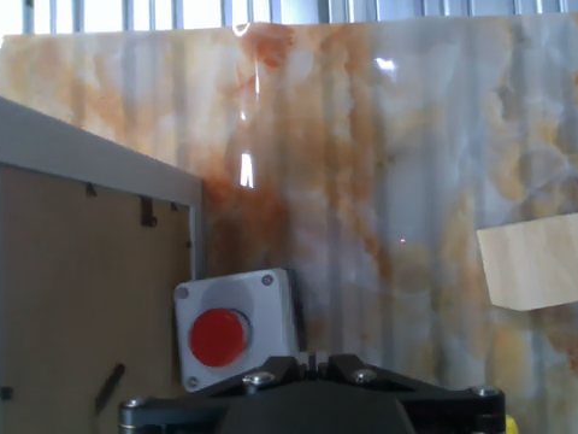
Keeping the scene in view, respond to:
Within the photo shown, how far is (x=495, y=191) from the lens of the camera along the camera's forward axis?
33.9 cm

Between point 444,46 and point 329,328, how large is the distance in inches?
7.72

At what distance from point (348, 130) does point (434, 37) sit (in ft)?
0.270

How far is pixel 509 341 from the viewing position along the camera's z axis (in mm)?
333

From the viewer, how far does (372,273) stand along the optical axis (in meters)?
0.342

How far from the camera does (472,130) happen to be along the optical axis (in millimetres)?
343

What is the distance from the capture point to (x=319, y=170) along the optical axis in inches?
13.72

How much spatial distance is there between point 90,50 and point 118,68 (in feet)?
0.072

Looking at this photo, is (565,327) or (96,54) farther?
(96,54)

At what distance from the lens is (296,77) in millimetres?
353

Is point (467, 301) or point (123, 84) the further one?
point (123, 84)

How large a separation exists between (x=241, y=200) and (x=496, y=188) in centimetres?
16.3

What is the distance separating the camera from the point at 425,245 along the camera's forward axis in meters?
0.341

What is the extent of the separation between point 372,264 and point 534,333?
10.8 centimetres

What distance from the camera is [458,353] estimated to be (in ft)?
1.098

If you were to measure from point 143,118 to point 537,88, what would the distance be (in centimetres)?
25.5

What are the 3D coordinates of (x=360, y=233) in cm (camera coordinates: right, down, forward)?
(4.6, 1.0, 34.4)

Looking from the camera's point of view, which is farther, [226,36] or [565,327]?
[226,36]

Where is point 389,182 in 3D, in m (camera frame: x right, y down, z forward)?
(0.064, -0.022, 0.345)

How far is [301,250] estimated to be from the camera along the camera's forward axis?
34.6 cm

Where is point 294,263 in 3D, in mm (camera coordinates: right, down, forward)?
(4, 30, 347)
